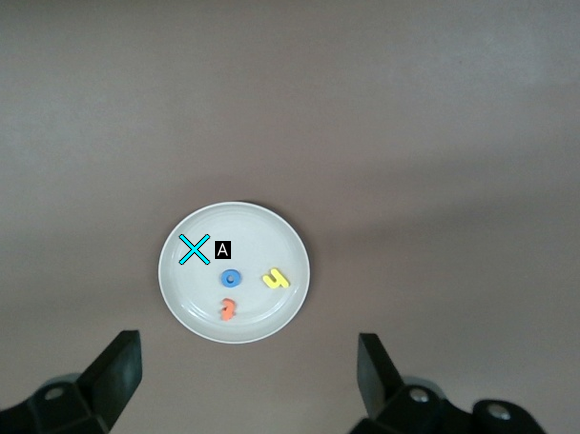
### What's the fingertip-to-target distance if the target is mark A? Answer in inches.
Roughly 13.7 in

